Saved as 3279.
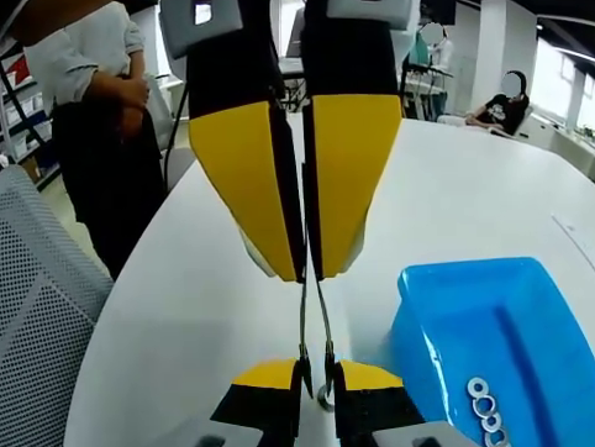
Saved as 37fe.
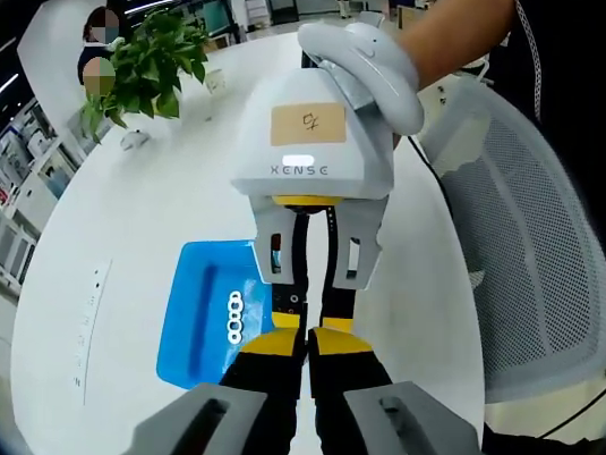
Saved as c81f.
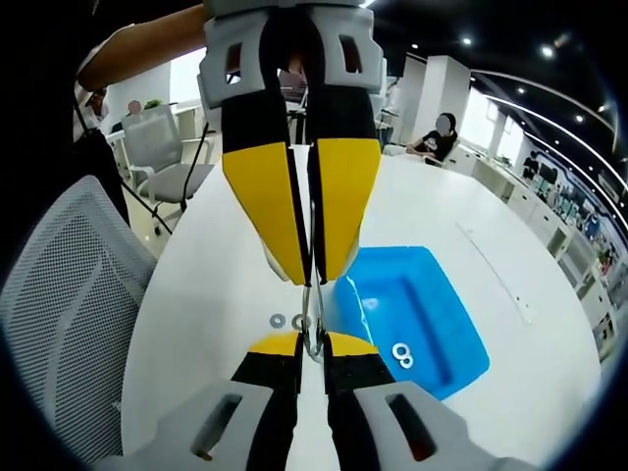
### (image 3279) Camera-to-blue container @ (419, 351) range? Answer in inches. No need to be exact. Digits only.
4

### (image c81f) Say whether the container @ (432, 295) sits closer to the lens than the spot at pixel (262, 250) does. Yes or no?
Yes

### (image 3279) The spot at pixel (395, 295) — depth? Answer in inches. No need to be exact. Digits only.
7

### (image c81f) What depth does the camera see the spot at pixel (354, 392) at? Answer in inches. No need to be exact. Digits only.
2

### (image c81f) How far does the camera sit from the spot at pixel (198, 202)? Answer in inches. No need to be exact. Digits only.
13

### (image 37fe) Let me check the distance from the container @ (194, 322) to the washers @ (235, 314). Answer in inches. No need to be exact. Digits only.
2

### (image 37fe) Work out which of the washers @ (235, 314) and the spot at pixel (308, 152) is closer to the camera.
spot at pixel (308, 152)

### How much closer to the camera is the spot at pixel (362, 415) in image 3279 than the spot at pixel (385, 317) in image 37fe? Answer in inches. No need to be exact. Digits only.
7

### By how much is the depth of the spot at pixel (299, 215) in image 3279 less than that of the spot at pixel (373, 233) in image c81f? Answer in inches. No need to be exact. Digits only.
10

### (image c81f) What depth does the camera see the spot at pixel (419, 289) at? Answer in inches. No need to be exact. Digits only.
9

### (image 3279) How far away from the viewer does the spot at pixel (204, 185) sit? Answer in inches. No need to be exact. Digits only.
13

